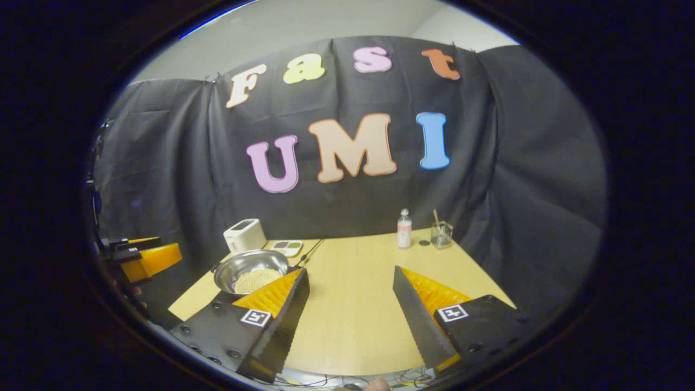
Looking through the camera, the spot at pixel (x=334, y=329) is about 0.330 metres away.
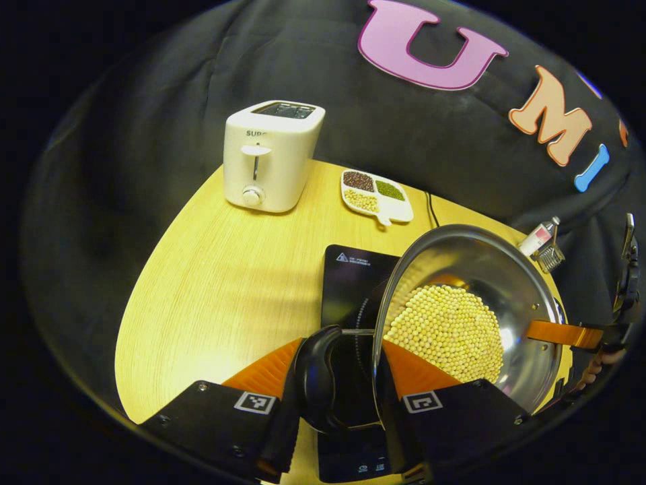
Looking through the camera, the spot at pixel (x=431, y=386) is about 0.065 metres away.
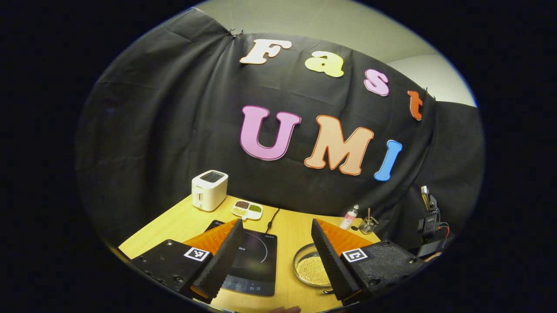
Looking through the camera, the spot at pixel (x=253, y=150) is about 0.725 metres away.
